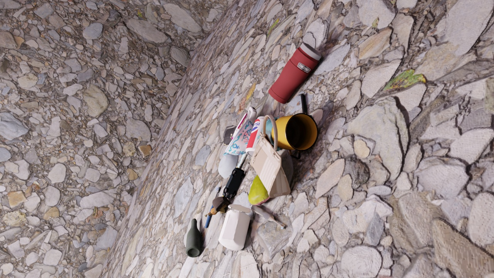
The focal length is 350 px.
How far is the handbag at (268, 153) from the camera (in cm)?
97.9
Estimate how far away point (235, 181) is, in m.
1.229
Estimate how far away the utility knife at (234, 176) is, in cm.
130.5
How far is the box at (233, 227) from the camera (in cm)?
104.7
